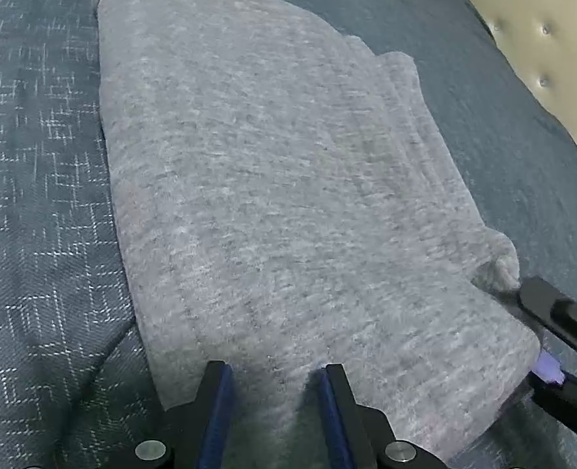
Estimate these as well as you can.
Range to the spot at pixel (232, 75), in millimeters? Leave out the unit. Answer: 198
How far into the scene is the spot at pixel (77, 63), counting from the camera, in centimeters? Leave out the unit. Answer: 18.8
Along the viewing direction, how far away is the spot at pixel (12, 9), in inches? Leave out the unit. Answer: 7.1
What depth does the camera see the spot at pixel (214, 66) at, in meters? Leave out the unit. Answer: 0.195
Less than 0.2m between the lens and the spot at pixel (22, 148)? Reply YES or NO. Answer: YES
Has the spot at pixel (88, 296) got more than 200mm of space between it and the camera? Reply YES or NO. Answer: NO
